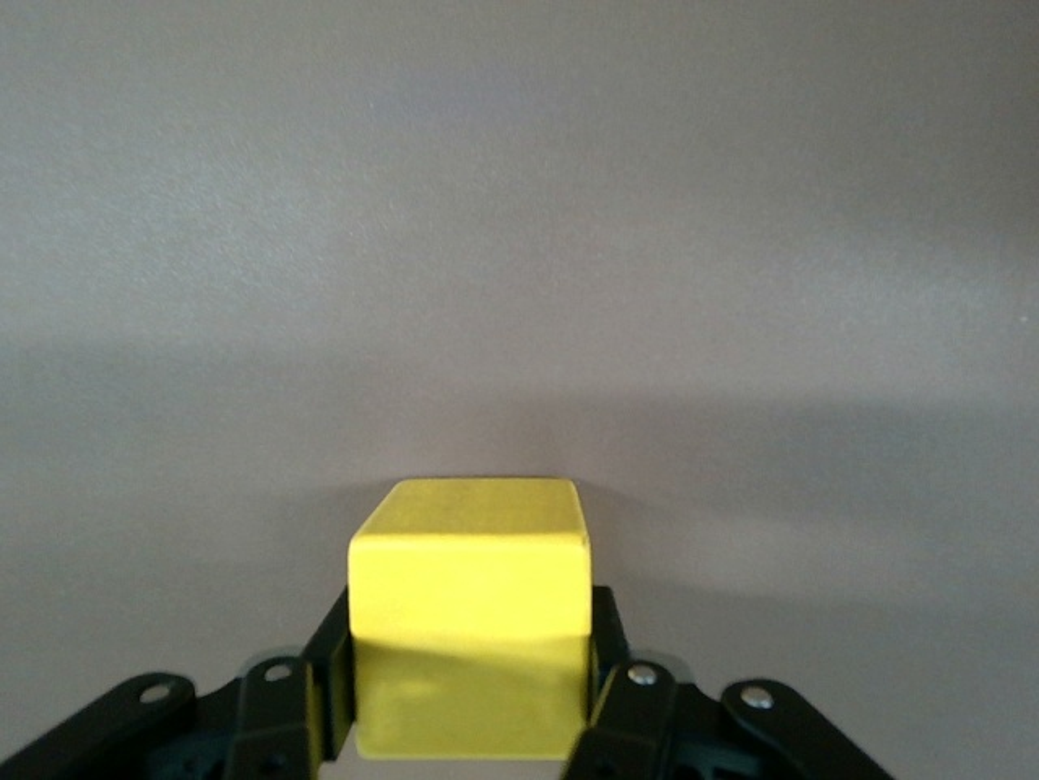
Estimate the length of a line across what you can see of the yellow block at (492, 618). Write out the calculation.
Actual size ≈ 5.0 cm
Endpoints: (351, 618), (590, 618)
Apparent size = 590 - 351 = 239 px
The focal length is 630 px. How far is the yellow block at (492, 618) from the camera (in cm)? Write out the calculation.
Depth = focal length · actual size / apparent size = 630 · 5.0 / 239 = 13.2 cm
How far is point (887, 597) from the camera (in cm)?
17.8
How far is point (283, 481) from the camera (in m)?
0.180
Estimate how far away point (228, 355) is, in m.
0.177
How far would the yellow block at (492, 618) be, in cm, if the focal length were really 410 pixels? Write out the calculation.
Depth = focal length · actual size / apparent size = 410 · 5.0 / 239 = 8.6 cm
